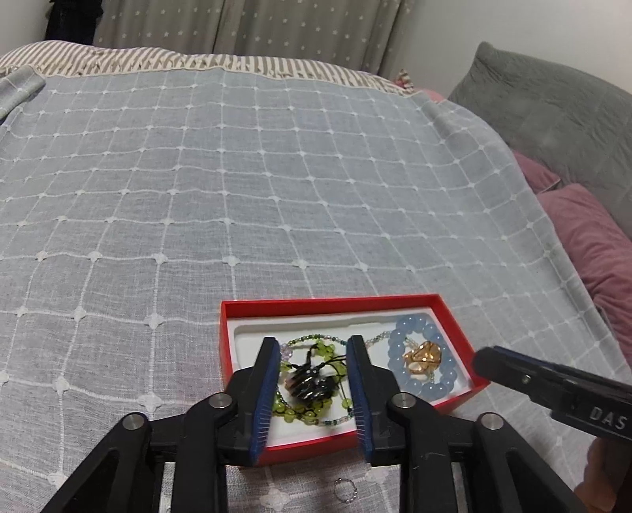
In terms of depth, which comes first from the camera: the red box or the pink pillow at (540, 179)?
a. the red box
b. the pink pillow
a. the red box
